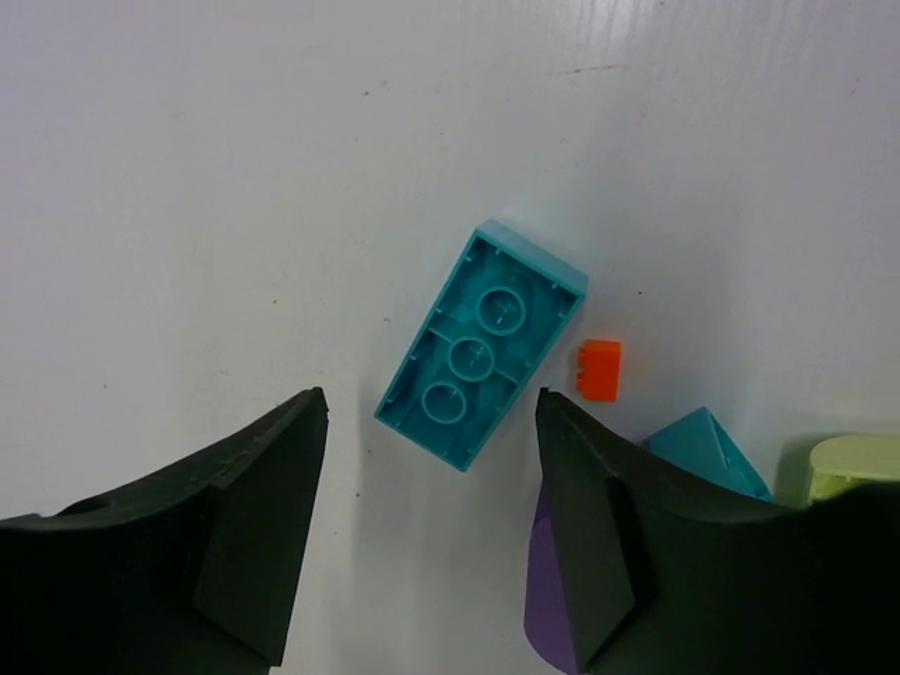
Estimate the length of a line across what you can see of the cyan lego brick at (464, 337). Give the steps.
Actual span ~ 3.2 cm
Opposite edges: (427, 315), (530, 376)
Span in pixels = sqrt((530 - 427)**2 + (376 - 315)**2) = 120 px
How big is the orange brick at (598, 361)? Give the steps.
Actual span ~ 1.7 cm
Opposite edges: (595, 399), (601, 340)
Span in pixels = sqrt((601 - 595)**2 + (399 - 340)**2) = 59 px
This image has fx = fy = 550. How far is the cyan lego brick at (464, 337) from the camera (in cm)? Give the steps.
Distance = focal length * actual span / span in pixels = 550 * 3.2 / 120 = 14.7 cm
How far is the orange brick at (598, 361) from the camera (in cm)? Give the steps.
Distance = focal length * actual span / span in pixels = 550 * 1.7 / 59 = 15.8 cm
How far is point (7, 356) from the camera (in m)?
0.228
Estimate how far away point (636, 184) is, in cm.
14.1
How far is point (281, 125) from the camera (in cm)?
16.1
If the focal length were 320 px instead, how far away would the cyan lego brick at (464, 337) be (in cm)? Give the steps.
Distance = focal length * actual span / span in pixels = 320 * 3.2 / 120 = 8.5 cm
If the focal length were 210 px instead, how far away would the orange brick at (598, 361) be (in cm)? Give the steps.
Distance = focal length * actual span / span in pixels = 210 * 1.7 / 59 = 6.1 cm
